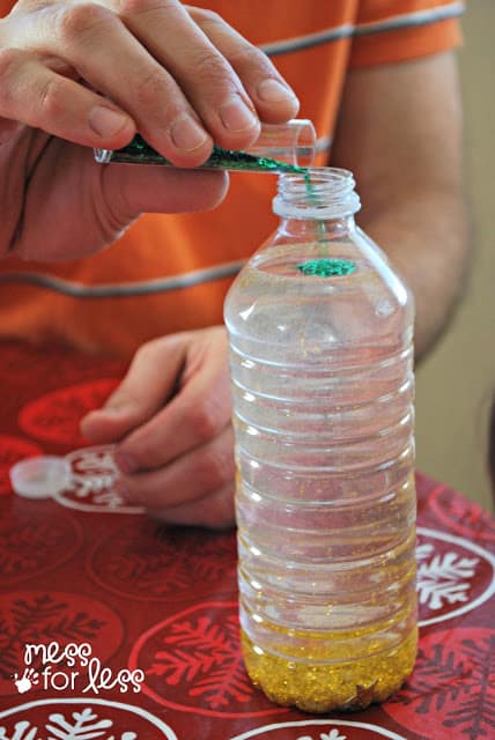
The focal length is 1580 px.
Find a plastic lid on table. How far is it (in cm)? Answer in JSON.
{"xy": [41, 476], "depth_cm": 71.1}
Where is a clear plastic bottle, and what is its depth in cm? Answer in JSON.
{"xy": [322, 454], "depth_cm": 54.9}
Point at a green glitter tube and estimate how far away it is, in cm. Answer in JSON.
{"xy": [253, 158], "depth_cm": 57.8}
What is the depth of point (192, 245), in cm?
92.9
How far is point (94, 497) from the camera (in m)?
0.697
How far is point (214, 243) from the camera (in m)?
0.927
